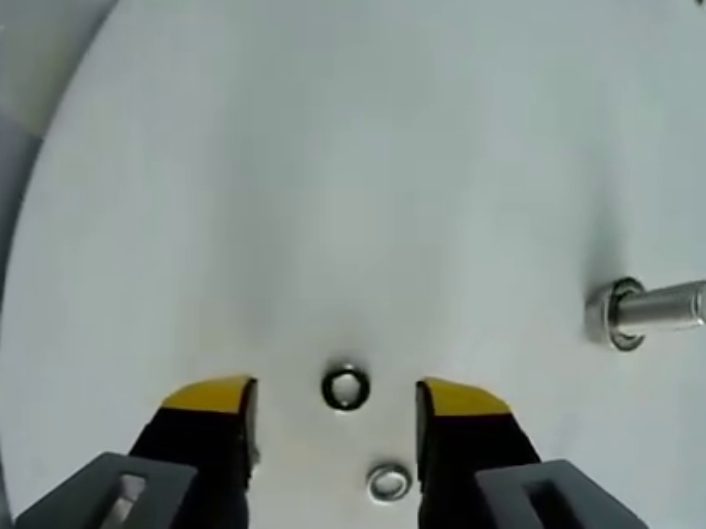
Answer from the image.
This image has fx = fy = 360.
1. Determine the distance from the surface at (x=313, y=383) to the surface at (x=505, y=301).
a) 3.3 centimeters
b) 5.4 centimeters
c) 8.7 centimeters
c)
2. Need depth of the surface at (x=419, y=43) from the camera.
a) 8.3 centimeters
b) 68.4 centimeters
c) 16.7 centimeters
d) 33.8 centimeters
c)
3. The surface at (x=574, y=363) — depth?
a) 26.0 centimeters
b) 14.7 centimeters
b)
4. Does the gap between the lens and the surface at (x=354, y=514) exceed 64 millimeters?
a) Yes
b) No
a)
